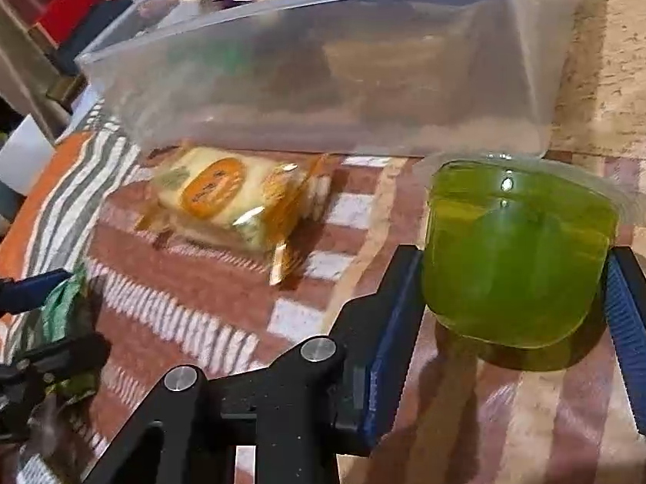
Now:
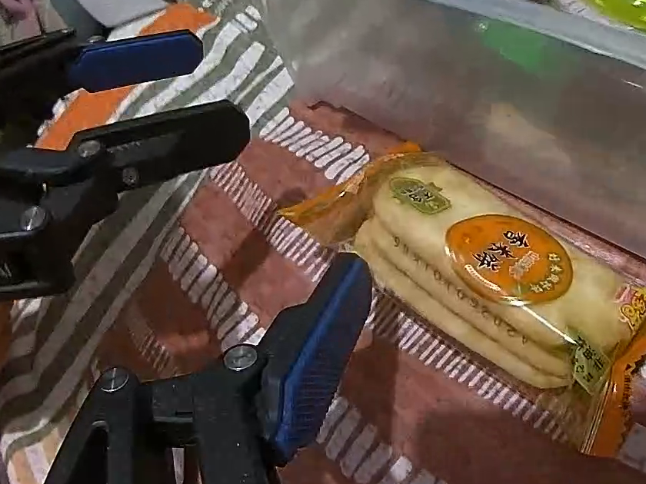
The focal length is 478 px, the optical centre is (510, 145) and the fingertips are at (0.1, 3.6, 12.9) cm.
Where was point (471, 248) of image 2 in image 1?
[192, 193]
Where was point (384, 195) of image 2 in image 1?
[161, 186]
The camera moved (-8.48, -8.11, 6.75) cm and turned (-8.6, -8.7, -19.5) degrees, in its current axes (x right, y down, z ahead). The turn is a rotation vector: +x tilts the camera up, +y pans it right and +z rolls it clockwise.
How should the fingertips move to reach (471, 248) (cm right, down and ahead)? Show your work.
Match in image 1: (192, 193)
Lens distortion: too large to triangulate
Depth by eye ≈ 11.2 cm
Right of the camera = (x - centre x) × depth / focal length = (471 - 510) × 11.2 / 478 = -0.9 cm
Down from the camera = (y - centre y) × depth / focal length = (248 - 145) × 11.2 / 478 = 2.4 cm
From the fingertips = (right, down, depth) - fingertips = (-0.9, 2.4, 11.2) - (0.1, 3.6, 12.9) = (-1.0, -1.2, -1.7) cm
Would the fingertips close on that exact spot? maybe
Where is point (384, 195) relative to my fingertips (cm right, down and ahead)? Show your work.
Match in image 1: (161, 186)
Lens distortion: too large to triangulate
Depth by eye ≈ 12.5 cm
Right of the camera = (x - centre x) × depth / focal length = (384 - 510) × 12.5 / 478 = -3.3 cm
Down from the camera = (y - centre y) × depth / focal length = (195 - 145) × 12.5 / 478 = 1.3 cm
From the fingertips = (right, down, depth) - fingertips = (-3.3, 1.3, 12.5) - (0.1, 3.6, 12.9) = (-3.4, -2.3, -0.4) cm
Would the fingertips close on that exact spot? no
